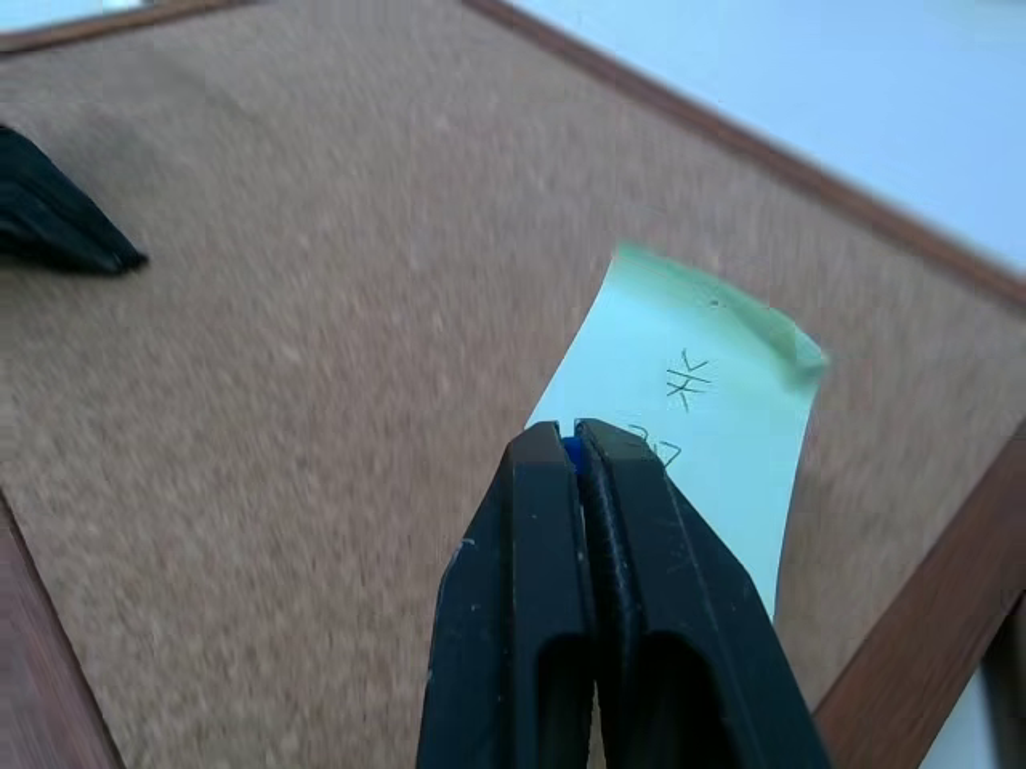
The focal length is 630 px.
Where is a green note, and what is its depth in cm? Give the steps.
Location: (690, 417)
Endpoints: (564, 356), (794, 474)
Span in the image = √((794 - 564)² + (474 - 356)²) = 259 px
True span ≈ 5.8 cm
Depth = focal length · true span / span in the image = 630 · 5.8 / 259 = 14.1 cm
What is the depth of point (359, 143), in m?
0.237
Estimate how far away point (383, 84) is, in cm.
26.7
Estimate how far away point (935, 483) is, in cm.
15.9
